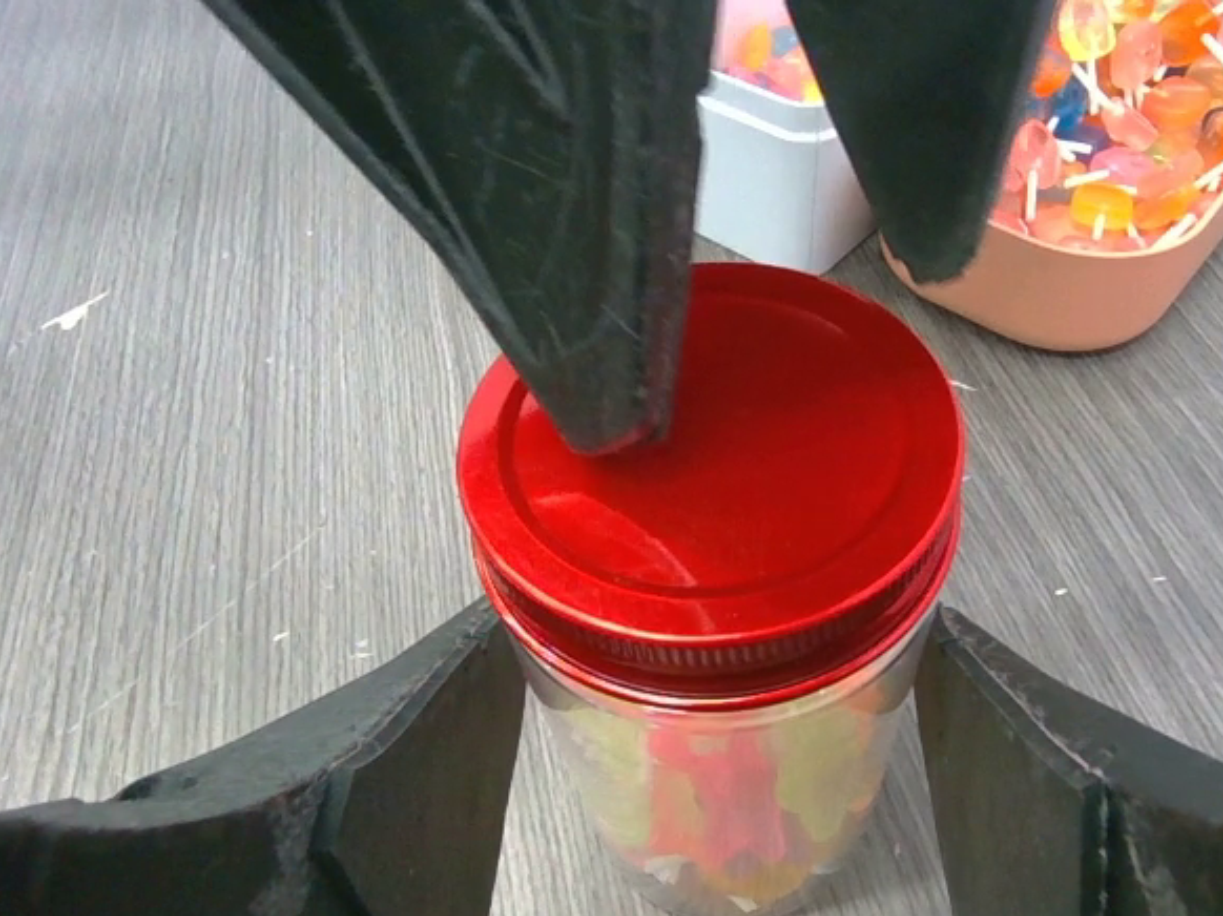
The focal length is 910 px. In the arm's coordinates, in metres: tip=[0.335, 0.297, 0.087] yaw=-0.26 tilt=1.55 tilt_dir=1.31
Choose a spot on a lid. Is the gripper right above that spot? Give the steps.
Lid: at (715, 561)
Where the gripper would land: (720, 625)
Gap right in the image ≈ -0.001 m
Gap up in the image ≈ -0.022 m (measured parallel to the ground, though from here the point appears above the landing spot)
Image right, in the arm's axes = (cos(yaw), sin(yaw)) = (cos(-0.26), sin(-0.26)) = (0.966, -0.257)
Image up, in the arm's axes = (-sin(yaw), cos(yaw)) = (0.257, 0.966)
Move = gap right × image right + gap up × image up = -0.001 × (0.966, -0.257) + (-0.022) × (0.257, 0.966) = (-0.007, -0.021) m
New position = tip + move = (0.335, 0.297) + (-0.007, -0.021) = (0.328, 0.276) m
Distance to move = √((-0.007)² + (-0.021)²) = 0.022 m
Lined up (within 0.02 m)? 0.022 ≥ 0.02, so no
